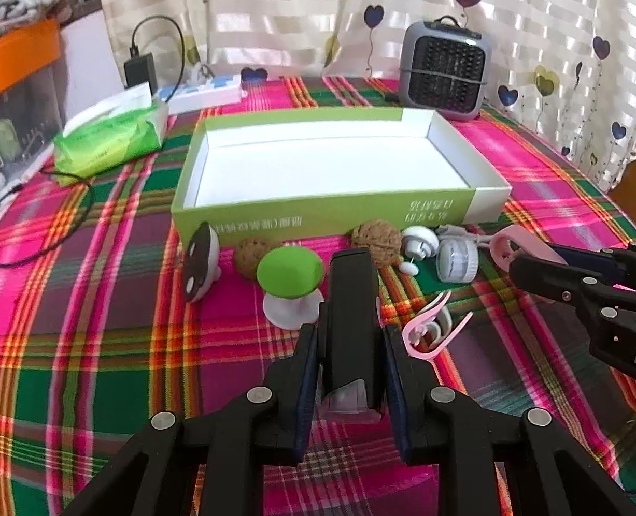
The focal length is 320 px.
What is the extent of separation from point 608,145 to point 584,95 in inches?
6.11

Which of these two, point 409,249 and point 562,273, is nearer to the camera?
point 562,273

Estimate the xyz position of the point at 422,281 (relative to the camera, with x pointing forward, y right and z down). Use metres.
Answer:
(0.189, 0.064, 0.015)

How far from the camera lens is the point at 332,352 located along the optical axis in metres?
0.106

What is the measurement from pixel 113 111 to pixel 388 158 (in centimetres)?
30.6

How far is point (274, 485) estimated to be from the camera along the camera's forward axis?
11.2cm

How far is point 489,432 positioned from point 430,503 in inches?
3.19

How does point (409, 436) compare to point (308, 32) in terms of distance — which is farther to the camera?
point (308, 32)

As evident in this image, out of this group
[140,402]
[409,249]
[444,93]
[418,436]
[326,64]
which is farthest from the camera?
[326,64]

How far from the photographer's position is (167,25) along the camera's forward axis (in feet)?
1.177

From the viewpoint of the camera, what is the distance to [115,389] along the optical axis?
136 mm

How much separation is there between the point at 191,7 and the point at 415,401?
1.843 ft

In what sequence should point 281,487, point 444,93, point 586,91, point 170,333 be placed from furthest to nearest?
point 586,91, point 444,93, point 170,333, point 281,487

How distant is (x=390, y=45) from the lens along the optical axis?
0.460 metres

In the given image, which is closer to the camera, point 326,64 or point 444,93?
point 444,93

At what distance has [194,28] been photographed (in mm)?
385

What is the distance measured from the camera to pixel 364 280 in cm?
12.1

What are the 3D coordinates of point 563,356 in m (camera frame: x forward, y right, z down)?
(0.147, 0.149, 0.063)

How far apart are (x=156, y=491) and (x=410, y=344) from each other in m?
0.127

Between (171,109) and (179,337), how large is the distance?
1.167 feet

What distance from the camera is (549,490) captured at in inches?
1.46

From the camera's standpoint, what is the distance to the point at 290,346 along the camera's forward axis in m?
0.160

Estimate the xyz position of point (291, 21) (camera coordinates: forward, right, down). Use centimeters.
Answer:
(40.6, -5.3, -37.6)
